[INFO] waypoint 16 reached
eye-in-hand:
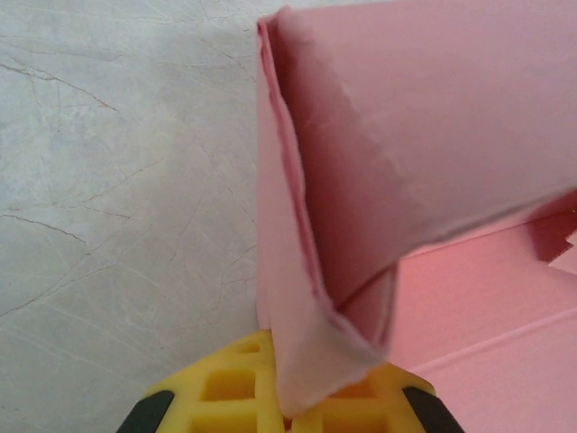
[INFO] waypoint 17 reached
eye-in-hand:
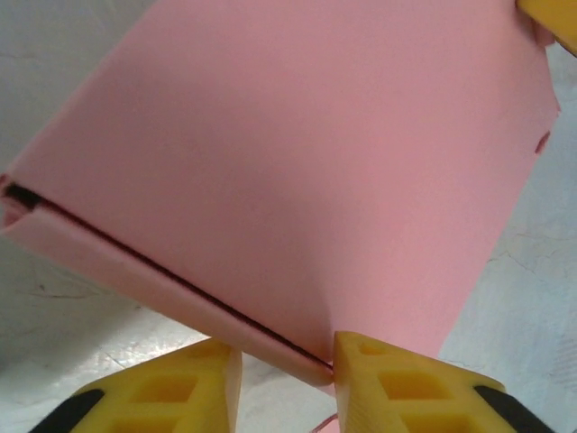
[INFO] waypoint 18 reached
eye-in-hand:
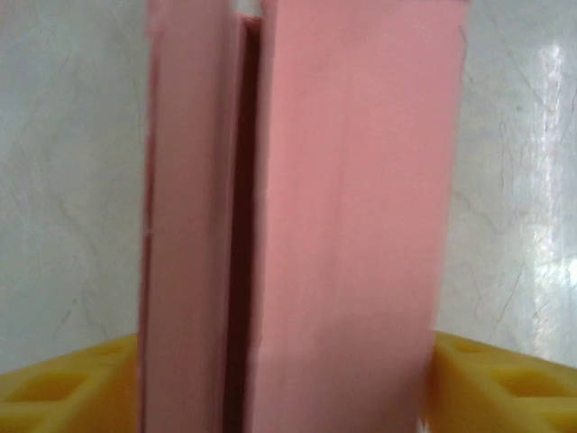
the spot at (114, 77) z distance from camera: 188 mm
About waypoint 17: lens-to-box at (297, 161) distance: 80 mm
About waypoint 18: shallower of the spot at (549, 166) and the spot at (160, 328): The spot at (160, 328)
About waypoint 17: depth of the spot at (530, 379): 326 mm
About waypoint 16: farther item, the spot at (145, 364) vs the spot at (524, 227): The spot at (524, 227)
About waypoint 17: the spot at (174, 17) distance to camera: 61 mm
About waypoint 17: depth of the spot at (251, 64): 72 mm
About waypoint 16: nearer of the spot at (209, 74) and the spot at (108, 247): The spot at (108, 247)
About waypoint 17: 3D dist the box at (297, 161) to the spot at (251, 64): 23 mm
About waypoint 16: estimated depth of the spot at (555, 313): 144 mm
